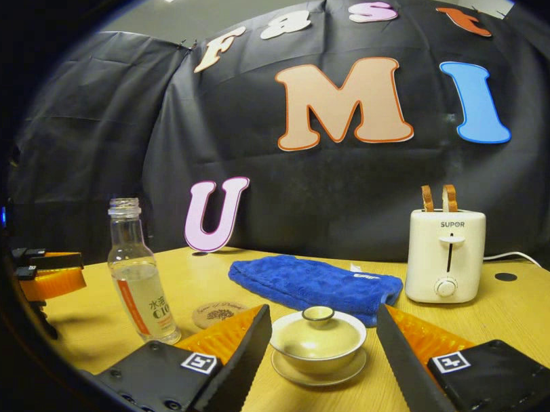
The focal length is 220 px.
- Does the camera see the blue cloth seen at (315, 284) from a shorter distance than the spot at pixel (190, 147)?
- Yes
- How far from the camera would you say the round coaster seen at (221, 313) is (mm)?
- 301 millimetres
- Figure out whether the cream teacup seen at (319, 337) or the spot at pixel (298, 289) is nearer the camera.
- The cream teacup seen at (319, 337)
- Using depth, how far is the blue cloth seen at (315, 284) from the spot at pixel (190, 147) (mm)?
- 788 millimetres
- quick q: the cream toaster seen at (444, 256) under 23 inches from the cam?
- Yes
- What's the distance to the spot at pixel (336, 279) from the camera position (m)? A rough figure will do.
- 0.38 metres
